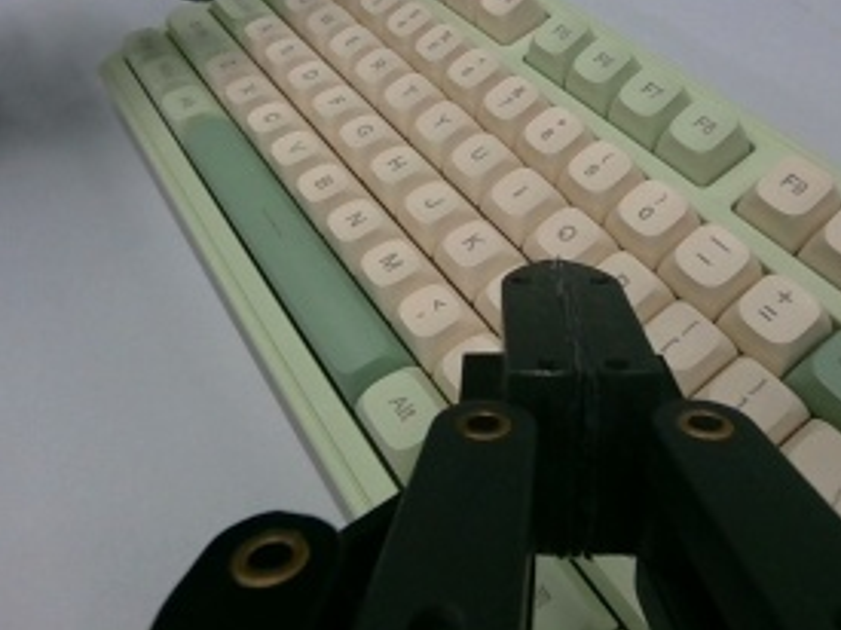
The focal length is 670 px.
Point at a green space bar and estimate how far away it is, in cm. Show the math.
Pixel: (356, 347)
Edge pixels: (262, 271), (317, 232)
Apparent size = √((317 - 262)² + (271 - 232)²) = 67 px
Actual size ≈ 1.7 cm
Depth = focal length · actual size / apparent size = 670 · 1.7 / 67 = 17.0 cm
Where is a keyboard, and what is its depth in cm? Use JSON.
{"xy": [405, 129], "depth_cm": 19.9}
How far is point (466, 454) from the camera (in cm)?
6.4
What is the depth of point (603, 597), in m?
0.114
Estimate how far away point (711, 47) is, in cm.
24.5
